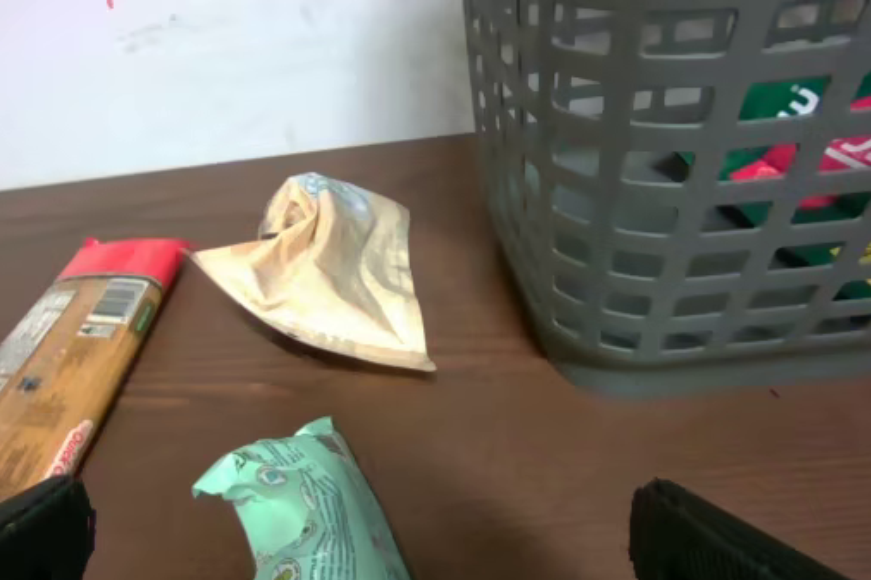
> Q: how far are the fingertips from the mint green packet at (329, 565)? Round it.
around 12 centimeters
